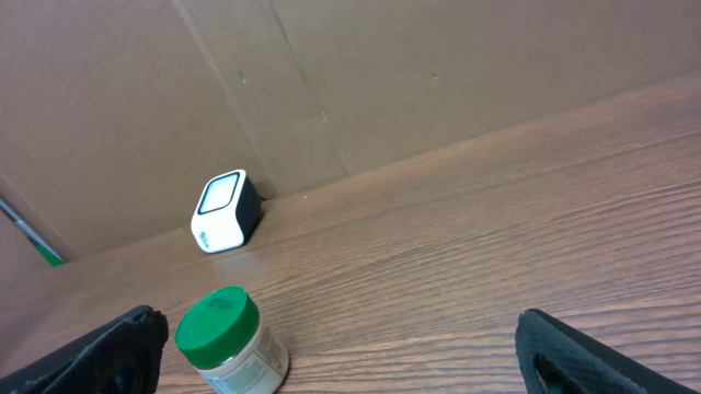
Kindly provide the distance between the point at (417, 65) and the point at (642, 325).
a. 43 centimeters b. 21 centimeters
Answer: a
Estimate the camera's range to the point at (206, 174).
a. 70 centimeters b. 118 centimeters
Answer: a
The point at (454, 290) — depth?
a. 16 centimeters b. 33 centimeters c. 66 centimeters
Answer: b
